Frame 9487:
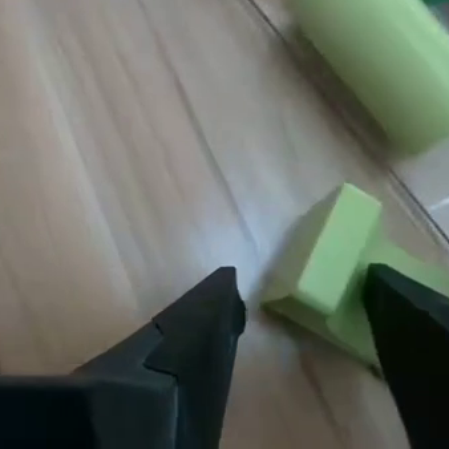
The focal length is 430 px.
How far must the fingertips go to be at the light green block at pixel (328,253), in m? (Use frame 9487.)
0.016 meters.
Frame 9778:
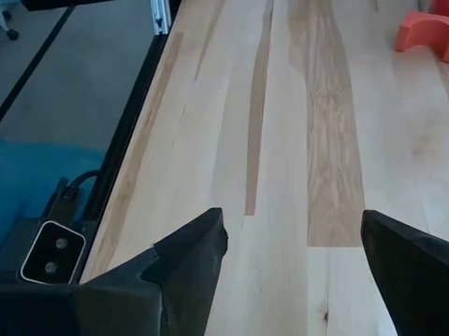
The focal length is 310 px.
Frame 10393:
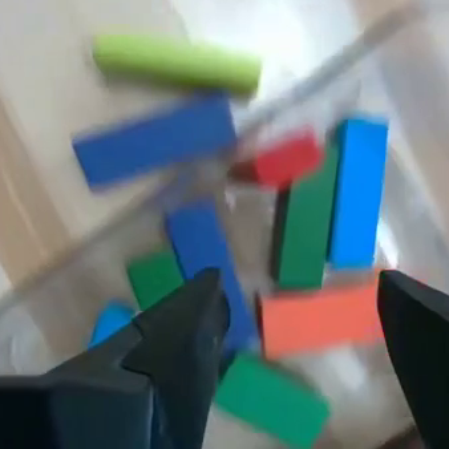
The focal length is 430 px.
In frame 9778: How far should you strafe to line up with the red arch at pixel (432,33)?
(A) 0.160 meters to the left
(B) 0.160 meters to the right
B
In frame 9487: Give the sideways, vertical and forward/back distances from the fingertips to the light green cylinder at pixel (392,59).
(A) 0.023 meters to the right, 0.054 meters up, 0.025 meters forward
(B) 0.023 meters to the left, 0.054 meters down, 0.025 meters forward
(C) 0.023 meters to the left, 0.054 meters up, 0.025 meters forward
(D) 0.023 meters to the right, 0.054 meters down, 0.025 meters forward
A
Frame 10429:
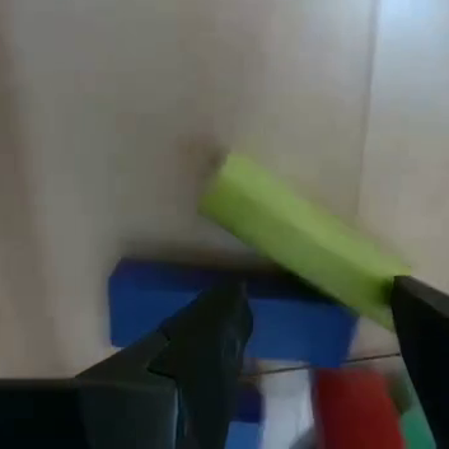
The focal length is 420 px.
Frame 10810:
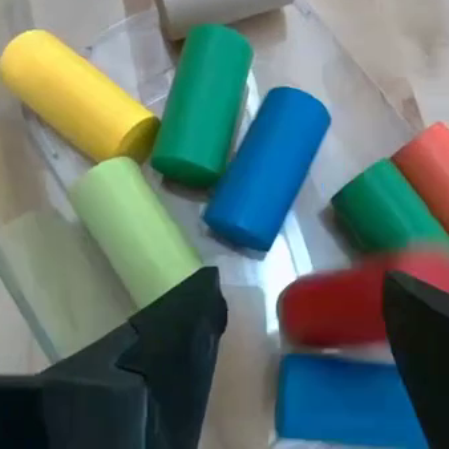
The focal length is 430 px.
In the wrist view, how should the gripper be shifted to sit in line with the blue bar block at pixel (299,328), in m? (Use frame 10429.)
0.007 meters to the left, 0.020 meters down.
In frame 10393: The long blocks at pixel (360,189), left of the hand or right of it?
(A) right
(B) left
A
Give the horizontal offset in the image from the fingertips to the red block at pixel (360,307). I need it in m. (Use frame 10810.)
0.019 meters to the right.
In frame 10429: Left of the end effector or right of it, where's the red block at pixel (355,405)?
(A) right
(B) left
A
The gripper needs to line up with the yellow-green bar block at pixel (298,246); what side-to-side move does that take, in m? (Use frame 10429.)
0.008 meters to the left.
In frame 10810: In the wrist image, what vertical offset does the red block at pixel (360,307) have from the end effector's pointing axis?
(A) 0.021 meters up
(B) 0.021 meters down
B
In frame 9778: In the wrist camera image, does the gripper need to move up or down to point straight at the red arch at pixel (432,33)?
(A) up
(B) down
A
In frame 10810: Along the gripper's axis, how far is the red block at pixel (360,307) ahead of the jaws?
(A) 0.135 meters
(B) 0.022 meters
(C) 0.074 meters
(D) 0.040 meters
B
